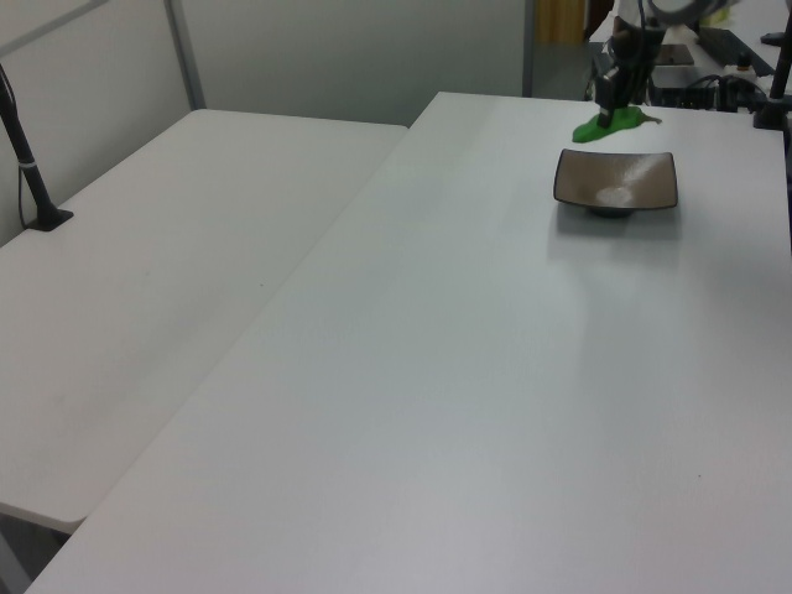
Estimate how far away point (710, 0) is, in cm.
98.2
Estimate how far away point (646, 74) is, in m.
1.276
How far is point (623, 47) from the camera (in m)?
1.189
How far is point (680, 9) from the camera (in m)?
1.003
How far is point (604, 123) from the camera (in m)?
1.281
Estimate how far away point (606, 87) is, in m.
1.208
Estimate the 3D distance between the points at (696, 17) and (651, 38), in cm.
15.7
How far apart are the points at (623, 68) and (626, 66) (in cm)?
0.8
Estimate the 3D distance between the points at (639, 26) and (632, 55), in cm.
4.8
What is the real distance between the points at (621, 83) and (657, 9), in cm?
21.2
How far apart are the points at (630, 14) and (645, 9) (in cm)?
2.4
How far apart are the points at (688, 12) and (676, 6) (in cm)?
1.9
